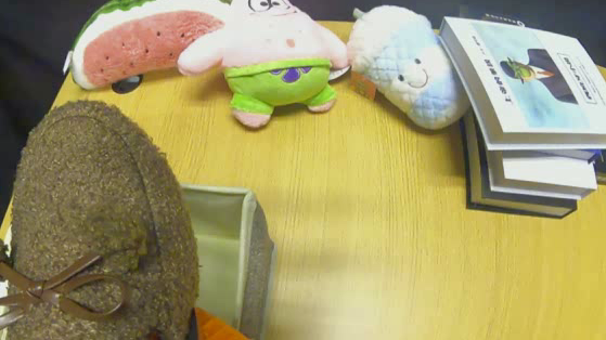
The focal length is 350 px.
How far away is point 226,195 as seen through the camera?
0.239 m

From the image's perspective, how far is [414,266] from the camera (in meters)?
0.383

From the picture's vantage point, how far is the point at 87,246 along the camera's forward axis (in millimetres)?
100

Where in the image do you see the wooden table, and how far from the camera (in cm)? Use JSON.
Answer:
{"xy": [433, 290], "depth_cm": 36.9}

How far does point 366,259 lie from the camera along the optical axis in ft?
1.271

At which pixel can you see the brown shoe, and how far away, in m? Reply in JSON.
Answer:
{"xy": [99, 236], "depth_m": 0.103}

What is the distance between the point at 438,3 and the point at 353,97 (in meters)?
0.281

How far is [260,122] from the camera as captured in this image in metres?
0.449

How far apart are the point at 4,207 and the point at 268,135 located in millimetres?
825

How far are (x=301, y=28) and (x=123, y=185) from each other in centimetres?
36.1

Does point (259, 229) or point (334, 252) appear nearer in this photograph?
point (259, 229)

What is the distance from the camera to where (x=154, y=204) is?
0.120 m

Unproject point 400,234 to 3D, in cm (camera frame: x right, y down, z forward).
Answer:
(11.8, 8.2, 40.0)

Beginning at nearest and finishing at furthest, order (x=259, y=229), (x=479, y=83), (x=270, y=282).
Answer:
1. (x=259, y=229)
2. (x=479, y=83)
3. (x=270, y=282)

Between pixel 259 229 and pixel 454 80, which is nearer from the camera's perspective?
pixel 259 229

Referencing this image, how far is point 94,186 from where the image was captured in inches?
4.38

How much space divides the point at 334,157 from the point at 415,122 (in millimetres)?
124

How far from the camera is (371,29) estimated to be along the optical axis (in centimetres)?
42.7

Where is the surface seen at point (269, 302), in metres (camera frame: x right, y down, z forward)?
(-0.028, 0.164, 0.362)
